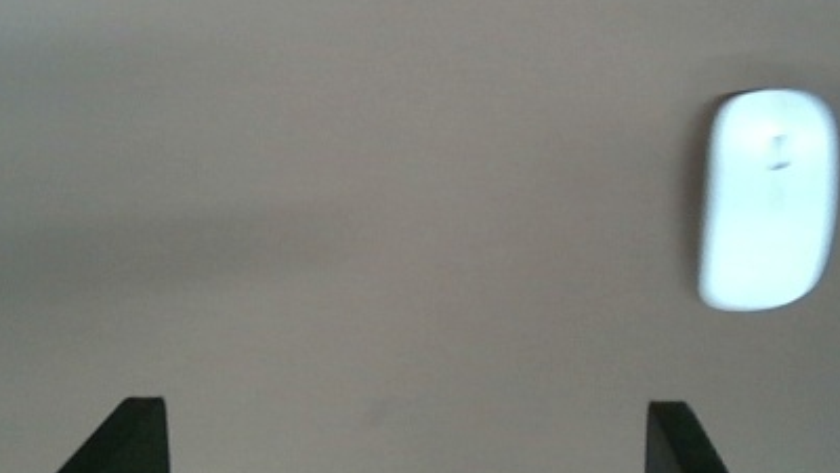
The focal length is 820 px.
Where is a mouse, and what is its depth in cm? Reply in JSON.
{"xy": [771, 202], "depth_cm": 38.3}
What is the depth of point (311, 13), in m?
0.37
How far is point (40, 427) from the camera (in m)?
0.42
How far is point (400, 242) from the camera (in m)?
0.41
